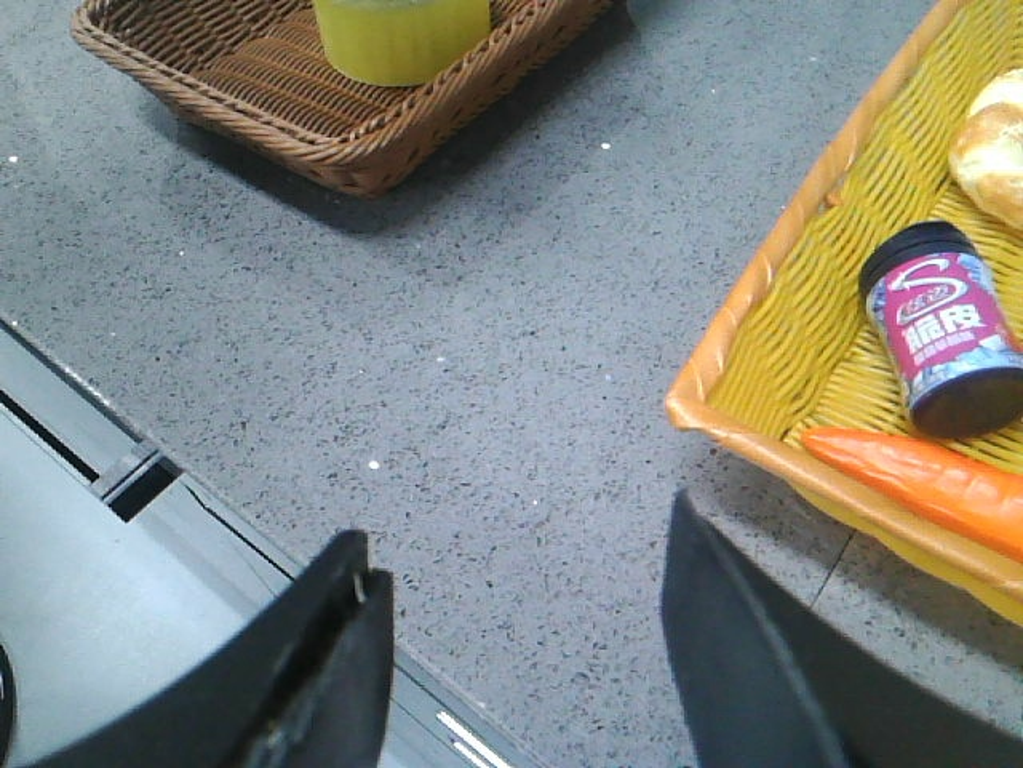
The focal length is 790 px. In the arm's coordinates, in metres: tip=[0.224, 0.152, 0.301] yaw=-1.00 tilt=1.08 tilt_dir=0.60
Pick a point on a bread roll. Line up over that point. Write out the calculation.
Bread roll: pixel (985, 159)
Going straight down, the gripper lands: below the image
Offset right in the image ≈ 0.217 m
Offset up in the image ≈ 0.268 m
Image right, in the arm's axes = (cos(yaw), sin(yaw)) = (cos(-1.00), sin(-1.00)) = (0.540, -0.841)
Image up, in the arm's axes = (-sin(yaw), cos(yaw)) = (0.841, 0.540)
Move = offset right × image right + offset up × image up = 0.217 × (0.540, -0.841) + 0.268 × (0.841, 0.540) = (0.343, -0.038) m
Target = tip + move = (0.224, 0.152) + (0.343, -0.038) = (0.567, 0.114) m
Distance to move = √(0.343² + (-0.038)²) = 0.345 m
Lined up already (within 0.02 m)? 0.345 ≥ 0.02, so no
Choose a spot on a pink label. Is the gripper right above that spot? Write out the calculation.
Pink label: pixel (939, 304)
Going straight down, the gripper lands: below the image
Offset right in the image ≈ 0.159 m
Offset up in the image ≈ 0.169 m
Image right, in the arm's axes = (cos(yaw), sin(yaw)) = (cos(-1.00), sin(-1.00)) = (0.540, -0.841)
Image up, in the arm's axes = (-sin(yaw), cos(yaw)) = (0.841, 0.540)
Move = offset right × image right + offset up × image up = 0.159 × (0.540, -0.841) + 0.169 × (0.841, 0.540) = (0.228, -0.042) m
Target = tip + move = (0.224, 0.152) + (0.228, -0.042) = (0.452, 0.110) m
Distance to move = √(0.228² + (-0.042)²) = 0.232 m
Lined up (within 0.02 m)? 0.232 ≥ 0.02, so no
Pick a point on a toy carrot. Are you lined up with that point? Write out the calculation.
Toy carrot: pixel (950, 488)
Going straight down, the gripper lands: below the image
Offset right in the image ≈ 0.146 m
Offset up in the image ≈ 0.099 m
Image right, in the arm's axes = (cos(yaw), sin(yaw)) = (cos(-1.00), sin(-1.00)) = (0.540, -0.841)
Image up, in the arm's axes = (-sin(yaw), cos(yaw)) = (0.841, 0.540)
Move = offset right × image right + offset up × image up = 0.146 × (0.540, -0.841) + 0.099 × (0.841, 0.540) = (0.162, -0.069) m
Target = tip + move = (0.224, 0.152) + (0.162, -0.069) = (0.386, 0.083) m
Distance to move = √(0.162² + (-0.069)²) = 0.176 m
Lined up (within 0.02 m)? 0.176 ≥ 0.02, so no
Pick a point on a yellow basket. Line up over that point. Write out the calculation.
Yellow basket: pixel (790, 359)
Going straight down, the gripper lands: below the image
Offset right in the image ≈ 0.103 m
Offset up in the image ≈ 0.159 m
Image right, in the arm's axes = (cos(yaw), sin(yaw)) = (cos(-1.00), sin(-1.00)) = (0.540, -0.841)
Image up, in the arm's axes = (-sin(yaw), cos(yaw)) = (0.841, 0.540)
Move = offset right × image right + offset up × image up = 0.103 × (0.540, -0.841) + 0.159 × (0.841, 0.540) = (0.189, -0.001) m
Target = tip + move = (0.224, 0.152) + (0.189, -0.001) = (0.413, 0.151) m
Distance to move = √(0.189² + (-0.001)²) = 0.189 m
Lined up already (within 0.02 m)? 0.189 ≥ 0.02, so no
